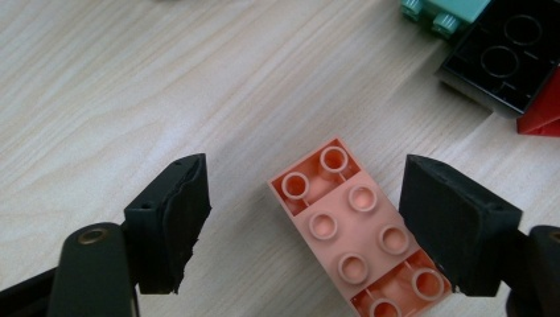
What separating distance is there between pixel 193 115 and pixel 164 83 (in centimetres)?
2.4

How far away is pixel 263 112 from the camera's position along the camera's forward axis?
0.132 meters

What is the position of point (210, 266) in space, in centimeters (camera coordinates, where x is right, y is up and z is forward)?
(-2.9, -4.5, 11.9)

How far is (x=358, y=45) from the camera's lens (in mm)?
135

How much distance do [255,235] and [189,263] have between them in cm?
3.0

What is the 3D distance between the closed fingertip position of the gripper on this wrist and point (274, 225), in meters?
0.025

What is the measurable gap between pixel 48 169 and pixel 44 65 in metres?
0.058

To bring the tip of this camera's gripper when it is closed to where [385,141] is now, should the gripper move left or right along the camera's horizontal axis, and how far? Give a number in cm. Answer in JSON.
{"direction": "right", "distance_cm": 3.6}

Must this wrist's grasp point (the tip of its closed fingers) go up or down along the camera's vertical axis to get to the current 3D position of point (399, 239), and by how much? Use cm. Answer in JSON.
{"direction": "down", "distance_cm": 1.7}

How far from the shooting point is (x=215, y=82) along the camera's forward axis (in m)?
0.138

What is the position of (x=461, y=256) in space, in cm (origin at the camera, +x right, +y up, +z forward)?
(4.3, -2.3, 6.8)

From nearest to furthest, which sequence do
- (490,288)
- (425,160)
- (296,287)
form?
(490,288), (425,160), (296,287)

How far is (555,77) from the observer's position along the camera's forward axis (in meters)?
0.103

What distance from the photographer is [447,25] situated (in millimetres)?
112

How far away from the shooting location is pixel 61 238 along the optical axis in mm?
128

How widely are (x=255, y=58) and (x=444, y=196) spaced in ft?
0.338

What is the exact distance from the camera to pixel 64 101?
14.4cm

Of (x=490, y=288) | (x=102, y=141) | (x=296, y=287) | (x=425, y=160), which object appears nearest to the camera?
(x=490, y=288)

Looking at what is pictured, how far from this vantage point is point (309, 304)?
0.369ft

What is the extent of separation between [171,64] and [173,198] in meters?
0.096

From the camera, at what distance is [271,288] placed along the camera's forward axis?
115mm

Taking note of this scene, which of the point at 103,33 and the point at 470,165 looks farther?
the point at 103,33

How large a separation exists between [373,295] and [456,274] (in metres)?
0.025

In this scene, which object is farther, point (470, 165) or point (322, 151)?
point (470, 165)

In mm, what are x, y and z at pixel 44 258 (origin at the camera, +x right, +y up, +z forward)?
(-105, -45, 127)

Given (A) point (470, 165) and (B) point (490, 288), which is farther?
(A) point (470, 165)

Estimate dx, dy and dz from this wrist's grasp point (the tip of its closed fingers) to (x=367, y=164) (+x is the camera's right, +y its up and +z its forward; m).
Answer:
(0.028, 0.005, 0.009)
